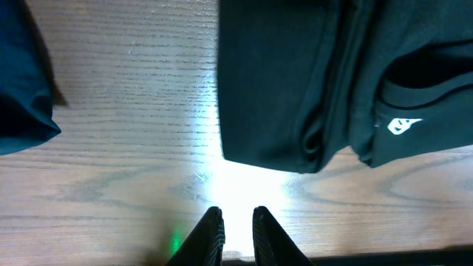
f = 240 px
How far does the dark cloth at (x=28, y=128) sit from the gripper fingertips? Measure in centimetres. A rough figure will do. Leave out the unit.

13

